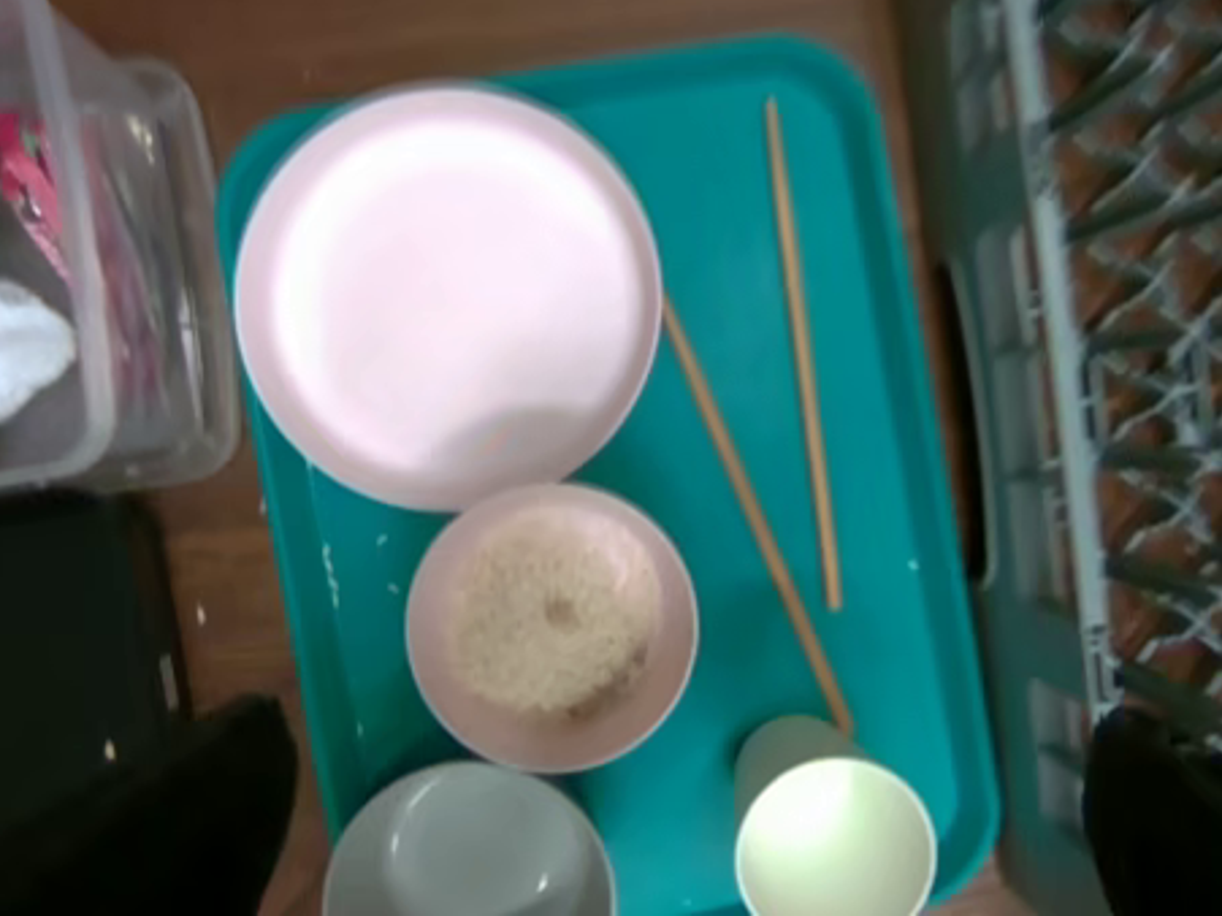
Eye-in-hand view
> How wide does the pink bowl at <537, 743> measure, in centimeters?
12 cm wide.
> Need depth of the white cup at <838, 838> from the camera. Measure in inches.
14 in.
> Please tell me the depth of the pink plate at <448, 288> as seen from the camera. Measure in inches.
Depth: 16 in.
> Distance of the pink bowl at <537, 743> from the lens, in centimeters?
It's about 38 cm away.
